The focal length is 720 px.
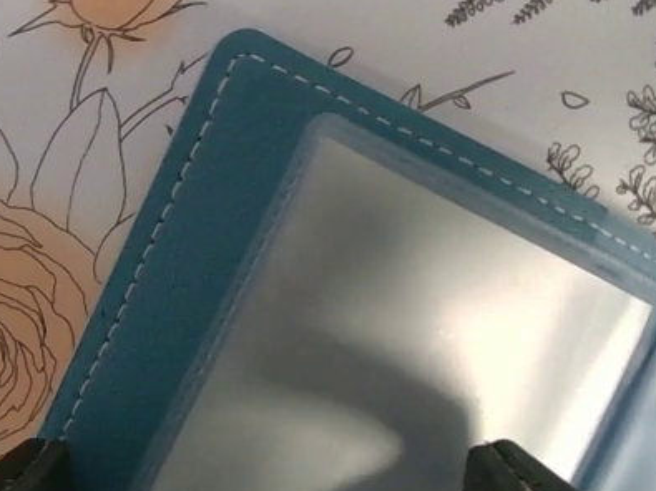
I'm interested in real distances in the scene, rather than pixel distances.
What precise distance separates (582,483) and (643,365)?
0.067ft

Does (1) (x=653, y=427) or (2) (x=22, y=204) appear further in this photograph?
(1) (x=653, y=427)

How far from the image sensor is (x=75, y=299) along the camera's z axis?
0.097 m

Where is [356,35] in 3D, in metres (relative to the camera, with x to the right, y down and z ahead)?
(0.004, -0.030, 0.102)

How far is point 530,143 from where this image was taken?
0.357 ft

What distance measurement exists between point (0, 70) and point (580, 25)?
8.3cm

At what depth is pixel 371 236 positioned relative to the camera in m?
0.103

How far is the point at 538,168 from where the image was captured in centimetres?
11.0

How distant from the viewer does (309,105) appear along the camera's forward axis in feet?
0.326

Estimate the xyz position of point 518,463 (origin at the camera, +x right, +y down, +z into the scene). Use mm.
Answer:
(22, 25, 86)

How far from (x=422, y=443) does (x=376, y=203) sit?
3.6cm

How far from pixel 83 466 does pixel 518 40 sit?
0.087 meters

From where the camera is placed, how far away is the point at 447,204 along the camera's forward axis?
10.5 centimetres

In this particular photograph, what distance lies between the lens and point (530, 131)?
10.9 cm

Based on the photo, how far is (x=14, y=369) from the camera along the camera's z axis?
9.6 centimetres

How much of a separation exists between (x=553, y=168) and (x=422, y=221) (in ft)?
0.074

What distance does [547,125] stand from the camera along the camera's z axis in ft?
0.358

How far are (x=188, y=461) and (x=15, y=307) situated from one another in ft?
0.106

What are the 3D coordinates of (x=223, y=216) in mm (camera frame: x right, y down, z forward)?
(-15, -4, 98)
